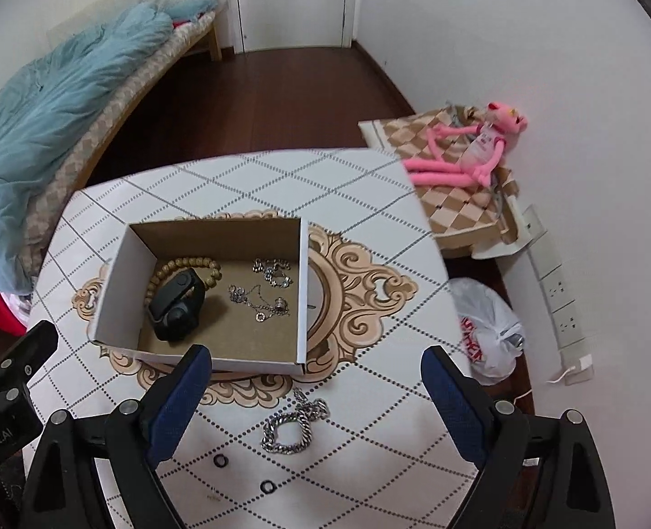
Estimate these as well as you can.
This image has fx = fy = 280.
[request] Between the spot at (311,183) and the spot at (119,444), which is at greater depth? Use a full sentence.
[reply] Depth comparison of the spot at (311,183) and the spot at (119,444): the farther is the spot at (311,183).
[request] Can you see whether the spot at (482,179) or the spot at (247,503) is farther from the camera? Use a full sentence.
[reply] Of the pair the spot at (482,179) and the spot at (247,503), the one farther out is the spot at (482,179).
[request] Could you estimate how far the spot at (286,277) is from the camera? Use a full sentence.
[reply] Seen from the camera, the spot at (286,277) lies at a depth of 28.2 cm.
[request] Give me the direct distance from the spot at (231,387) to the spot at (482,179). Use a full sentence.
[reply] The spot at (231,387) and the spot at (482,179) are 64.0 cm apart.
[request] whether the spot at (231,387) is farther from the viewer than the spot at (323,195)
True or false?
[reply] False
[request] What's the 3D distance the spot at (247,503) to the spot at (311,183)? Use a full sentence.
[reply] The distance of the spot at (247,503) from the spot at (311,183) is about 36.6 cm.
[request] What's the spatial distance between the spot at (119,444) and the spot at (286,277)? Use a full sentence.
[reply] The direct distance between the spot at (119,444) and the spot at (286,277) works out to 23.8 cm.
